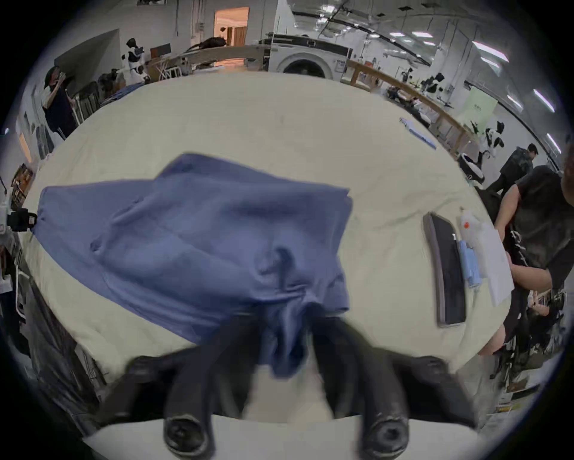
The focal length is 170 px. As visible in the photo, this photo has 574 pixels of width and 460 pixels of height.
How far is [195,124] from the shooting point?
0.238m

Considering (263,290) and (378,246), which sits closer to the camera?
(263,290)

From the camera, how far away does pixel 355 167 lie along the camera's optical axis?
225 mm

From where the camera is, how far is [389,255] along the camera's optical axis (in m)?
0.160

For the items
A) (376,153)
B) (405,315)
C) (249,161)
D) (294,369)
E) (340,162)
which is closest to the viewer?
(294,369)

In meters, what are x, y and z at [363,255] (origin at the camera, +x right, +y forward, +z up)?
(0.075, 0.156, -0.025)

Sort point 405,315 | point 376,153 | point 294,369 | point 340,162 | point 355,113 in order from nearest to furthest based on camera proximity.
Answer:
point 294,369
point 405,315
point 340,162
point 376,153
point 355,113

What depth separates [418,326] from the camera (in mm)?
122

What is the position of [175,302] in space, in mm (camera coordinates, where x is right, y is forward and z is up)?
(-68, 83, -44)

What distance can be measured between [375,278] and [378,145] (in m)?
0.277

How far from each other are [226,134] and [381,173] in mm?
249

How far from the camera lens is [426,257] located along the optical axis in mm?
166

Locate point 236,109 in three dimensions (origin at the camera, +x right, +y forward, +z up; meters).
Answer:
(-0.103, 0.282, 0.247)

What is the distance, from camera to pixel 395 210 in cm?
19.5

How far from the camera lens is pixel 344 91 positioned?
54.9 cm

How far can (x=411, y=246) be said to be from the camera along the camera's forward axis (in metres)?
0.170

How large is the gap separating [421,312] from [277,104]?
0.446 m

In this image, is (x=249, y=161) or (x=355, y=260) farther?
(x=249, y=161)

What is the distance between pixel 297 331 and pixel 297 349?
0.43 inches

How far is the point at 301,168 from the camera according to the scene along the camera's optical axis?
20.4 cm

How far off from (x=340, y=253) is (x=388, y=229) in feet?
0.255

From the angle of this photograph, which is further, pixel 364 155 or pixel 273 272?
pixel 364 155

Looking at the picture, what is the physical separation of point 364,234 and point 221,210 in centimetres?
14.0
